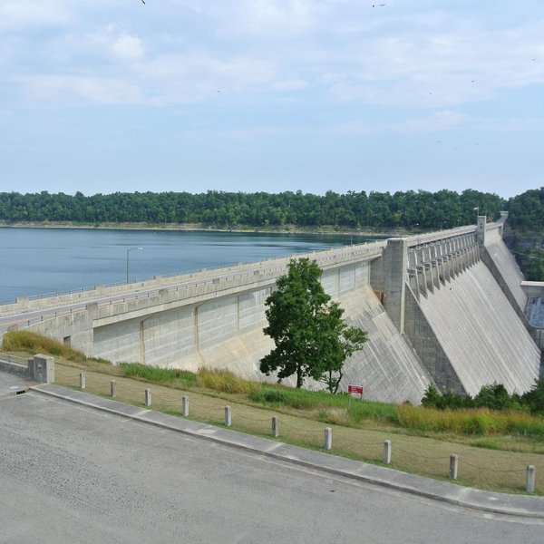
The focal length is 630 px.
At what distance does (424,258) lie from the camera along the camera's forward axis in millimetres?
68000

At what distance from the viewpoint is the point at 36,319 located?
24.5 metres

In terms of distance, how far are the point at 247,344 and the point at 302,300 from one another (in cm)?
782

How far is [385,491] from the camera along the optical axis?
12.3 metres

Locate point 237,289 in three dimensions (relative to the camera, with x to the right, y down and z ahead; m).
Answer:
(-1.84, 0.93, 33.34)

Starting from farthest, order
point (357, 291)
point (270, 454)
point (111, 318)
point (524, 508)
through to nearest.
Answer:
1. point (357, 291)
2. point (111, 318)
3. point (270, 454)
4. point (524, 508)

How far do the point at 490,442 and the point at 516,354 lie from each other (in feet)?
191

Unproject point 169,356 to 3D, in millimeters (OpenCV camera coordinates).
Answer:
(-4720, 3888, 29062)

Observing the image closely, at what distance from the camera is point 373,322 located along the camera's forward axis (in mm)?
50344

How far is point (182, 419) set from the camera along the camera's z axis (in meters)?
16.1

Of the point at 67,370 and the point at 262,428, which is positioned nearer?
the point at 262,428

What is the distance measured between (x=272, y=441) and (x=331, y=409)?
11.2ft

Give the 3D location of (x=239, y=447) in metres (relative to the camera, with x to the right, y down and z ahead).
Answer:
(-0.73, 3.99, 14.41)

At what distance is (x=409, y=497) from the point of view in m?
12.0

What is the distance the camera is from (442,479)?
41.9 ft

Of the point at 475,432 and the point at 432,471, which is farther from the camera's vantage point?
the point at 475,432

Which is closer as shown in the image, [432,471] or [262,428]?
[432,471]

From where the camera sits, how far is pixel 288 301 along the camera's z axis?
2733 cm

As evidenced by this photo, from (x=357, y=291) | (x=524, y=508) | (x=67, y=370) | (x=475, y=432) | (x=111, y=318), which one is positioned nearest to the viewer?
(x=524, y=508)

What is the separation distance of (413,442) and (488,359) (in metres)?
47.5

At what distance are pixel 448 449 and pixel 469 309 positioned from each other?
53.7 meters

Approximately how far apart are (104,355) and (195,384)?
710 centimetres

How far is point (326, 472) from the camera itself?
13.1 meters
